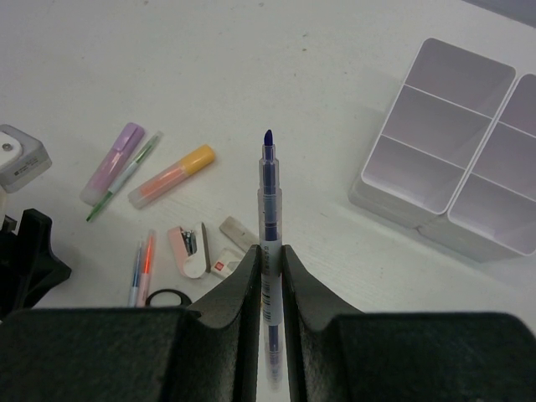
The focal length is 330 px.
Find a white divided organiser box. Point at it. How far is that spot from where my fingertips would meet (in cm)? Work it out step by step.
Where the fingertips would meet: pixel (271, 245), depth ≈ 14.9 cm
White divided organiser box: pixel (444, 135), depth ≈ 35.9 cm
Forward = object depth - fingertip depth = 35.9 - 14.9 = 21.0 cm
Right of the fingertips ≈ 18.8 cm
Down from the fingertips ≈ -9.6 cm
Distance = sqrt(forward^2 + right^2 + down^2) = sqrt(21.0^2 + 18.8^2 + (-9.6)^2) = 29.8 cm
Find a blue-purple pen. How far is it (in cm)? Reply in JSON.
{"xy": [269, 198], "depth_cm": 13.5}
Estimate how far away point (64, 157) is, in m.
0.428
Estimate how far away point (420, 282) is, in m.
0.386
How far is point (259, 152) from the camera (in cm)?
43.4
